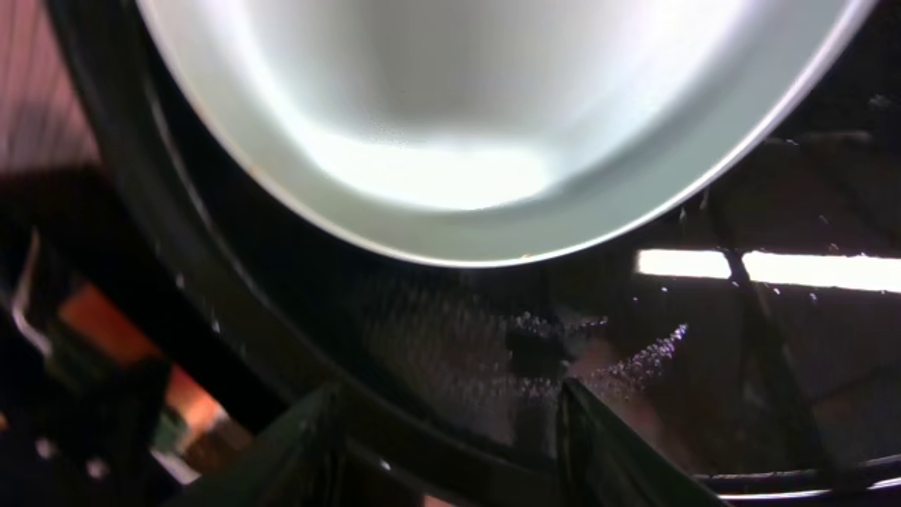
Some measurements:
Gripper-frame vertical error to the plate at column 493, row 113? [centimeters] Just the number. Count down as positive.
-5.1

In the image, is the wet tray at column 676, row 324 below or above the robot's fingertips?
above

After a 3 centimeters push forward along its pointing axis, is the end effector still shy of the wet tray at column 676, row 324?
yep

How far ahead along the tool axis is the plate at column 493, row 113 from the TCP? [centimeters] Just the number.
7.4

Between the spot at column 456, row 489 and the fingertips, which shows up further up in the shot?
the fingertips

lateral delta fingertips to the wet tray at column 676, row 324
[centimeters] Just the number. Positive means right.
7.6

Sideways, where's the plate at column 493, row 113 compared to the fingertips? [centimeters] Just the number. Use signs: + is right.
1.4

